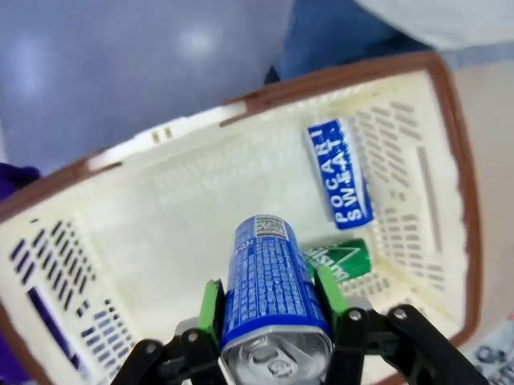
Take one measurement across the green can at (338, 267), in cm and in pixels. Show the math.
Actual size ~ 4.7 cm
Edges: (333, 244), (342, 281)
Size in pixels = sqrt((342 - 333)**2 + (281 - 244)**2) = 38 px
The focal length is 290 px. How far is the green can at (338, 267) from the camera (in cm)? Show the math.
Depth = focal length * actual size / size in pixels = 290 * 4.7 / 38 = 35.9 cm
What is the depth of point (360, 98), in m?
0.28
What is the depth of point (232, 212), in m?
0.36
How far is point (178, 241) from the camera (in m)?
0.36
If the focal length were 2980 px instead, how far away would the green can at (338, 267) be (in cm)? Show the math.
Depth = focal length * actual size / size in pixels = 2980 * 4.7 / 38 = 368.6 cm
